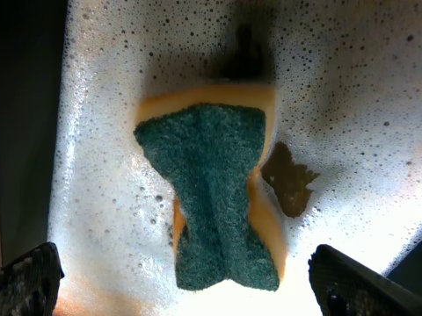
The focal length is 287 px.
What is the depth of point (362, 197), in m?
0.127
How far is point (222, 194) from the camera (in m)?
0.099
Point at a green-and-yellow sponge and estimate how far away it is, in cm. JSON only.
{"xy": [219, 202], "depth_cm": 10.0}
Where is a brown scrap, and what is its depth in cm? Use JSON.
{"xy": [287, 179], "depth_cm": 13.0}
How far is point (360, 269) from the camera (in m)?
0.074
